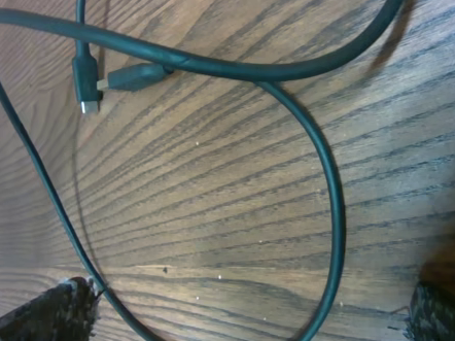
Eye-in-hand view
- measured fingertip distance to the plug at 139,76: 11.1 centimetres
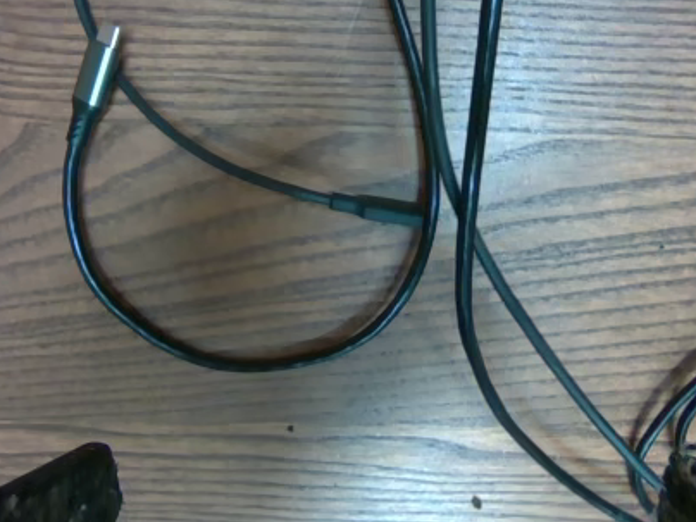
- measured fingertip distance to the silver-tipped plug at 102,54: 17.6 centimetres
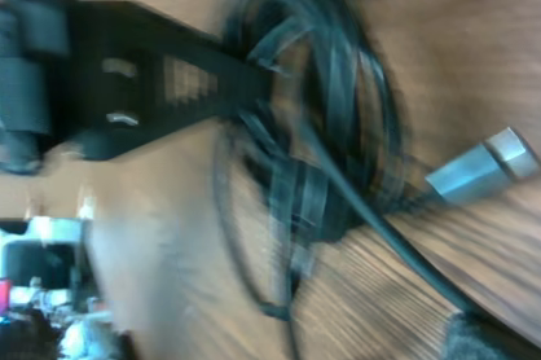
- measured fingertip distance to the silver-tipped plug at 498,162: 9.4 centimetres
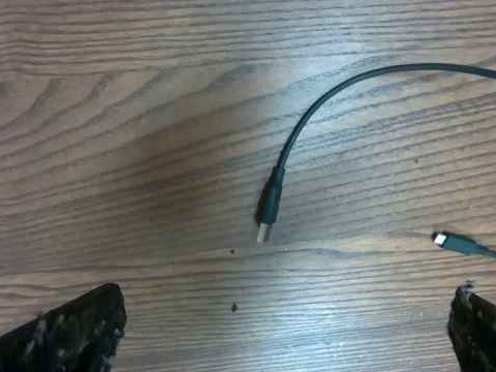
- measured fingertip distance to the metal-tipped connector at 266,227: 13.5 centimetres
